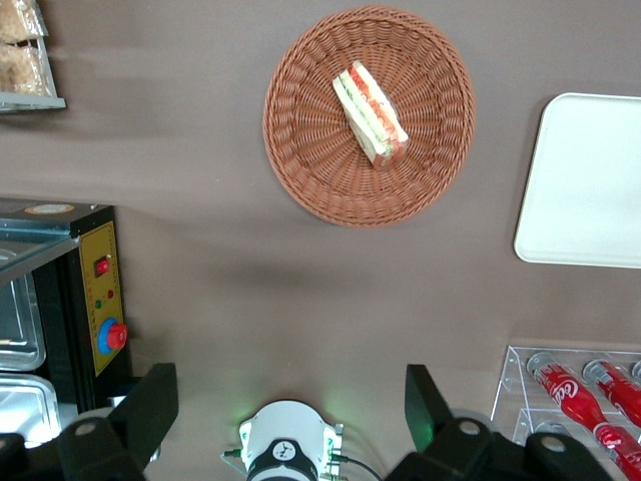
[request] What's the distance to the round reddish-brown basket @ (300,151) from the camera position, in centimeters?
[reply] 58.9 centimeters
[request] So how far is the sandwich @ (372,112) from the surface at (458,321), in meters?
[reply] 0.409 meters
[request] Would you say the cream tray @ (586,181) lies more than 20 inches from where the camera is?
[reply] Yes
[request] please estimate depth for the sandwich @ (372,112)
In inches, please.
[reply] 19.2 inches
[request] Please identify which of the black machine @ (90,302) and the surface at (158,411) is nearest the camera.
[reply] The surface at (158,411)
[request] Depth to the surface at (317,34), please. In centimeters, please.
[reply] 50.2 centimeters
